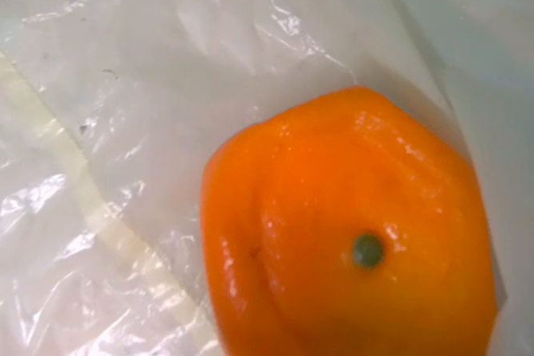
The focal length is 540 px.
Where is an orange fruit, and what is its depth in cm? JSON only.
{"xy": [348, 257], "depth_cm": 13.2}
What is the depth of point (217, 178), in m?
0.143
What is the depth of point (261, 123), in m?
0.145
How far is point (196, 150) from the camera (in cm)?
15.7
